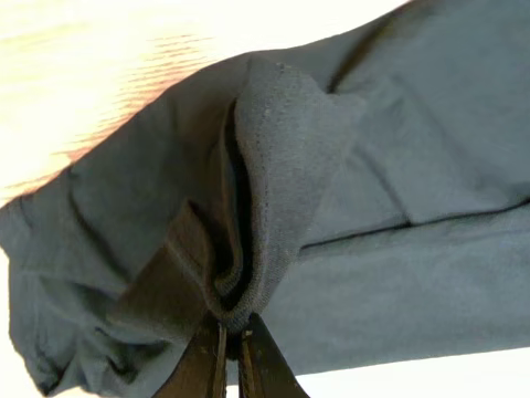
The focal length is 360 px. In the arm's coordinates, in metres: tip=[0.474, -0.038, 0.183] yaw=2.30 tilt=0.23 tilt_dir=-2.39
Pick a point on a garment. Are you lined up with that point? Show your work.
Garment: pixel (338, 189)
Where the gripper would land: (235, 190)
Error right in the image ≈ 0.078 m
Error up in the image ≈ 0.003 m
Image right, in the arm's axes = (cos(yaw), sin(yaw)) = (cos(2.30), sin(2.30)) = (-0.666, 0.746)
Image up, in the arm's axes = (-sin(yaw), cos(yaw)) = (-0.746, -0.666)
Move = error right × image right + error up × image up = 0.078 × (-0.666, 0.746) + 0.003 × (-0.746, -0.666) = (-0.054, 0.056) m
New position = tip + move = (0.474, -0.038) + (-0.054, 0.056) = (0.420, 0.018) m
Distance to move = √((-0.054)² + 0.056²) = 0.078 m
Lined up (within 0.02 m)? 0.078 ≥ 0.02, so no
